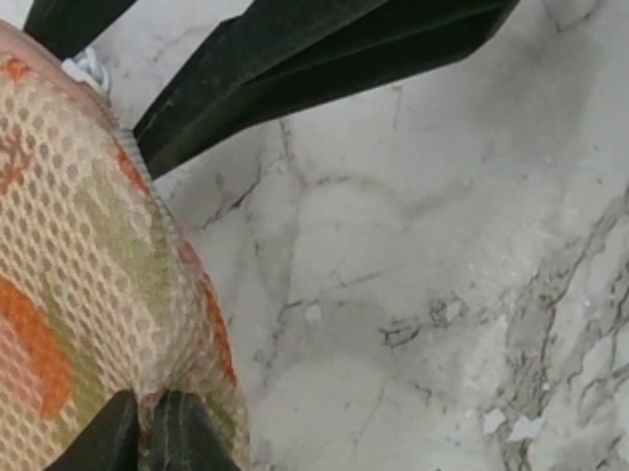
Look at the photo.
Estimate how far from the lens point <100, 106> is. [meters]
0.148
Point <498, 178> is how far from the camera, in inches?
11.8
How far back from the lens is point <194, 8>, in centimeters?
30.0
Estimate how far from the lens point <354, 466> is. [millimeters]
280
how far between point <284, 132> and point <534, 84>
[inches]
3.3
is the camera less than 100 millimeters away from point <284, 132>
No.
